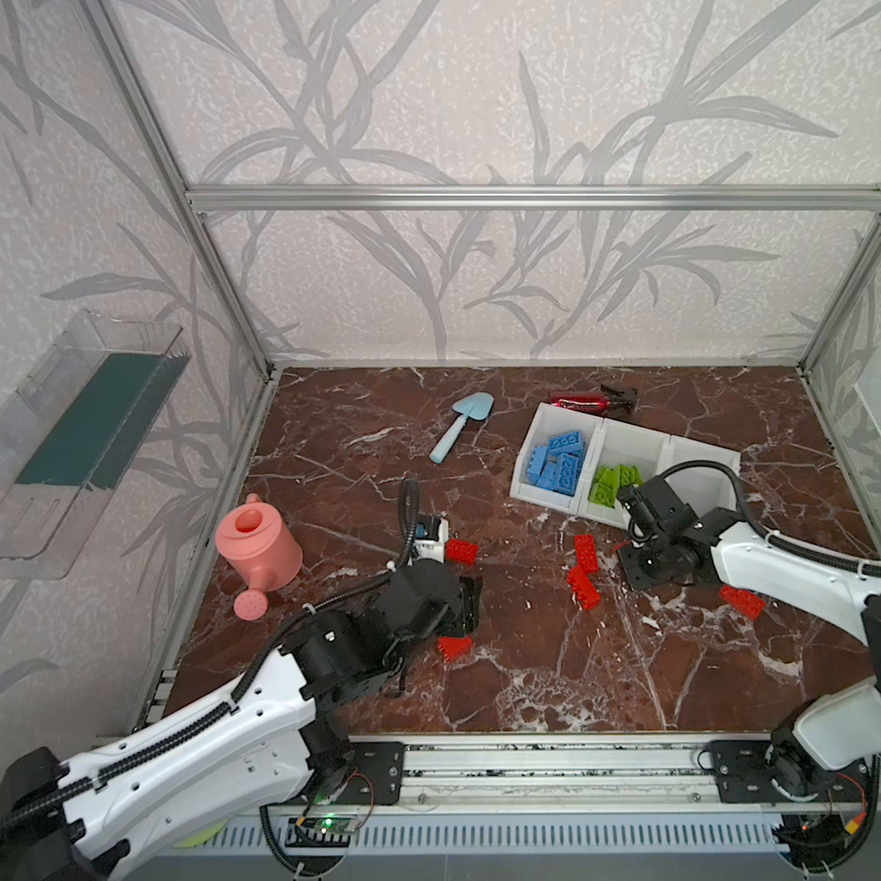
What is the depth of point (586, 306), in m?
1.171
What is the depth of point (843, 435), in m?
1.161
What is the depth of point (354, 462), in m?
1.073
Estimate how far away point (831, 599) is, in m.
0.507
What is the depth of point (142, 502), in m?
0.886
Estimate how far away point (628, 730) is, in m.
0.790
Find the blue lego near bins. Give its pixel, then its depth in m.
(564, 462), 1.016 m
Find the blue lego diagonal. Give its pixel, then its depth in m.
(538, 453), 1.045 m
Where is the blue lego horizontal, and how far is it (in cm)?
(573, 441), 104.4 cm
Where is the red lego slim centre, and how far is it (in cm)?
(582, 585), 89.4 cm
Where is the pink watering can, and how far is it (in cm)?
(255, 534), 85.0 cm
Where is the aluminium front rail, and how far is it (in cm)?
(492, 774), 76.4 cm
